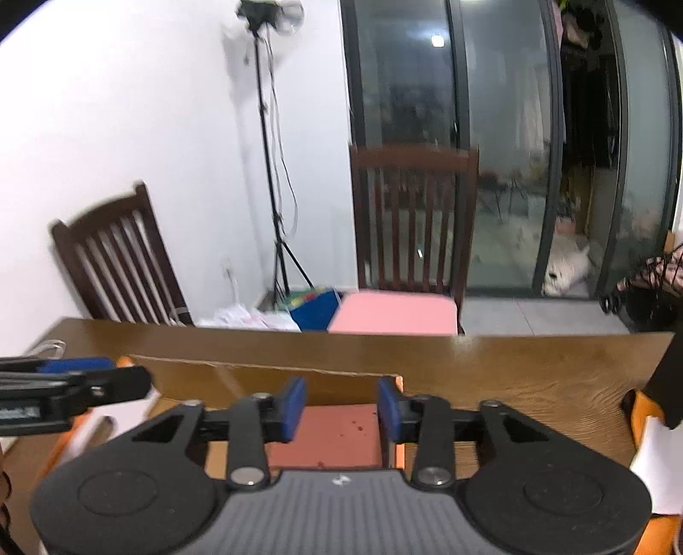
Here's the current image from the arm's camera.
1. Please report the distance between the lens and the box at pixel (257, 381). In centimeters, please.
The box at pixel (257, 381) sits about 31.9 centimeters away.
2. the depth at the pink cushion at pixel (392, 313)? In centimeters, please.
The pink cushion at pixel (392, 313) sits about 96.7 centimeters away.
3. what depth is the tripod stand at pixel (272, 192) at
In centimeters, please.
Approximately 146.2 centimeters.
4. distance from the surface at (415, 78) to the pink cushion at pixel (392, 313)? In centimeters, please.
About 131.9 centimeters apart.
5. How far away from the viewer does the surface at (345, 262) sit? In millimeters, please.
Estimated at 1866 millimeters.
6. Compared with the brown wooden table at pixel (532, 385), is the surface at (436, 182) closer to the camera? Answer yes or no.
No
